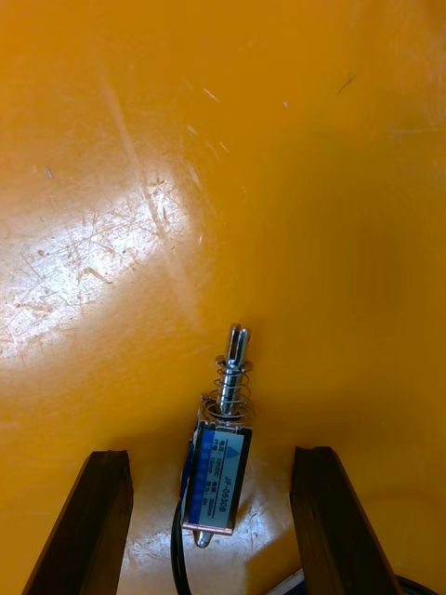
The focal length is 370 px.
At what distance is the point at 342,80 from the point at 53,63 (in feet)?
0.242

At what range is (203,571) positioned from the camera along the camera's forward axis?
11.0 centimetres

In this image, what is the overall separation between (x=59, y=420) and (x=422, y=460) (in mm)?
104

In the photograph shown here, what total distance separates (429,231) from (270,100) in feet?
0.174

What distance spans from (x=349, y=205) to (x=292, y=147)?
0.069 feet

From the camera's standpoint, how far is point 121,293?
0.328 feet

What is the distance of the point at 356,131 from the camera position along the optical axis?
9.2cm

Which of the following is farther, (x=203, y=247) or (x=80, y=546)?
(x=203, y=247)

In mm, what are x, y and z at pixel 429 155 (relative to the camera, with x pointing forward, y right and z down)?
(92, 55, -34)

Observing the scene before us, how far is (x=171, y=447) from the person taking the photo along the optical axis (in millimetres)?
105

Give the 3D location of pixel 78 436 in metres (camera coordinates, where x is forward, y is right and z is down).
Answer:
(0.106, -0.040, 0.043)

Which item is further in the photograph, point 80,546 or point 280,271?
point 280,271

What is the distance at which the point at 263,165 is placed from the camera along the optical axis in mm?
94

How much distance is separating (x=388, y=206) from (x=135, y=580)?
0.132 meters

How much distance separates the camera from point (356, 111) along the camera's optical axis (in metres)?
0.091

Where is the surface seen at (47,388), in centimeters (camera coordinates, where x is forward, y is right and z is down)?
(10.4, -4.8, 2.9)

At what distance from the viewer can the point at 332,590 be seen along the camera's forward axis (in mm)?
70

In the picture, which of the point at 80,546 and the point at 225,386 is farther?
the point at 225,386

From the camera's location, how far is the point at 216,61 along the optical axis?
0.300 ft

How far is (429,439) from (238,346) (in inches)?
2.37

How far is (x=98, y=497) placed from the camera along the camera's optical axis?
0.086m
